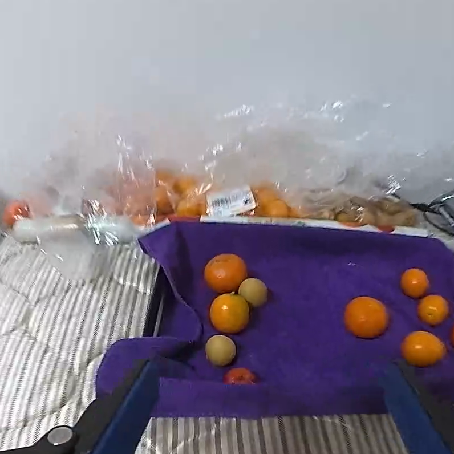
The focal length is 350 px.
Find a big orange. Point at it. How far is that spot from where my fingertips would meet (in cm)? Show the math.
Where the fingertips would meet: at (272, 360), depth ≈ 13.1 cm
Big orange: at (364, 313), depth ≈ 30.0 cm
Forward = object depth - fingertip depth = 30.0 - 13.1 = 16.9 cm
Right of the fingertips ≈ 8.1 cm
Down from the fingertips ≈ 0.5 cm
Distance = √(forward² + right² + down²) = √(16.9² + 8.1² + 0.5²) = 18.7 cm
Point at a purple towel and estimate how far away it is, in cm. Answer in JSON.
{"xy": [311, 368], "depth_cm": 27.8}
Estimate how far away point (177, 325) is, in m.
0.29
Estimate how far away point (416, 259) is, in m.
0.40
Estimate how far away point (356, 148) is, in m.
0.45
